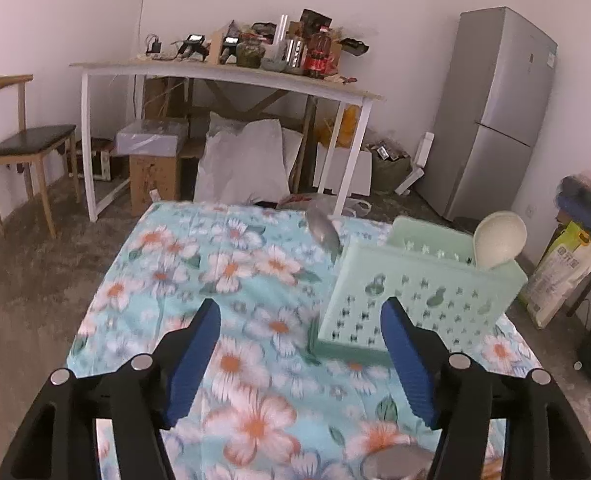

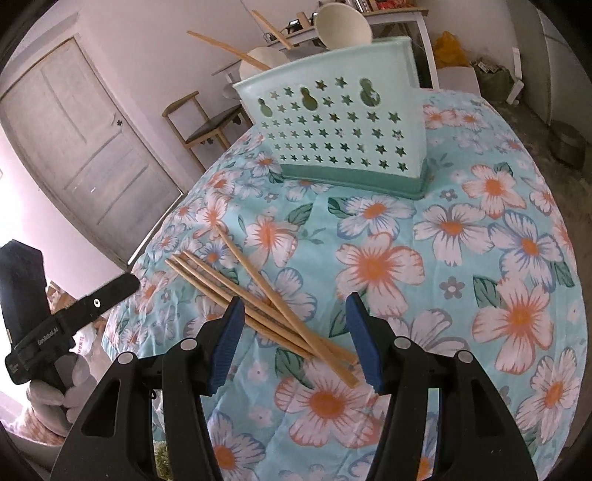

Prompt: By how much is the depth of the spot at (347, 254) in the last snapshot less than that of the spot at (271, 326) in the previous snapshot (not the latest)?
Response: 11.4 cm.

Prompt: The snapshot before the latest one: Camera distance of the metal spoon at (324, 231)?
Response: 24.0 cm.

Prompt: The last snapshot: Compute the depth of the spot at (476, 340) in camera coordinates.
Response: 9.7 cm.

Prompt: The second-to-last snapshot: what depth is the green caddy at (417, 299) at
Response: 24.4 cm.

